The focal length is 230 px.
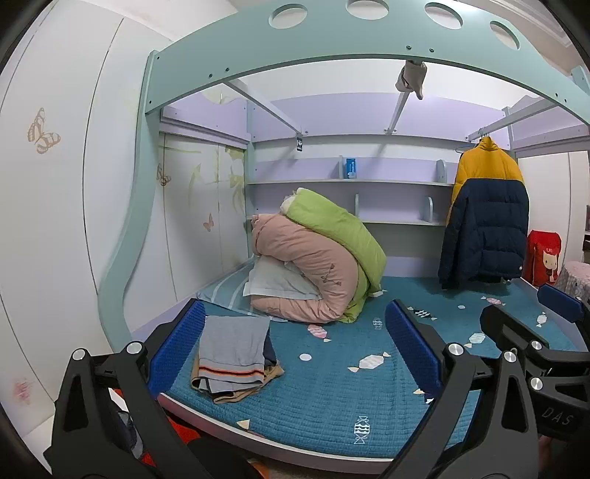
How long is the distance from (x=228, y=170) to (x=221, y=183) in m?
0.105

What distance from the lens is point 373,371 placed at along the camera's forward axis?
642mm

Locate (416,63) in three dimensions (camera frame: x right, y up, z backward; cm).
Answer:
(33.4, 47.8, -41.5)

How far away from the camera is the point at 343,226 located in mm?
1080

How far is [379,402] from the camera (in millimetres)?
503

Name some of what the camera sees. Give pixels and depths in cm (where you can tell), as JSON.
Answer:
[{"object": "pink duvet", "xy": [306, 269], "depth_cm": 97.7}, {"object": "teal quilted mattress", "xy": [332, 398], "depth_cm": 54.4}, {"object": "folded clothes", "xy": [234, 359], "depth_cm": 58.4}, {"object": "green duvet", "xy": [332, 228], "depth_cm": 104.2}, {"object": "pale pillow", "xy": [277, 280], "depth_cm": 102.0}, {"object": "red bag", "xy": [544, 258]}]

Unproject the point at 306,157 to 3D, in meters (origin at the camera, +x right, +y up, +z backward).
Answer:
(0.072, 0.538, -1.453)

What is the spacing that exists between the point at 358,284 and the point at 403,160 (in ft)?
2.789

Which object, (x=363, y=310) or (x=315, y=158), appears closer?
(x=363, y=310)

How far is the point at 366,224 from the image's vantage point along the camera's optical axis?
55.75 inches

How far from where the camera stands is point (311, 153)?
1.446m

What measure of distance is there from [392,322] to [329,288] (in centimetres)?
84.5

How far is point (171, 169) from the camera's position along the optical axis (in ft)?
2.941

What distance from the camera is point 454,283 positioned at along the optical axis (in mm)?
1019

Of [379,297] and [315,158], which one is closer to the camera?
[379,297]

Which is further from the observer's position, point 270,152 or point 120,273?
point 270,152

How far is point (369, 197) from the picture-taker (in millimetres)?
1348

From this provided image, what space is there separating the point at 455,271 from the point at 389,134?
922mm
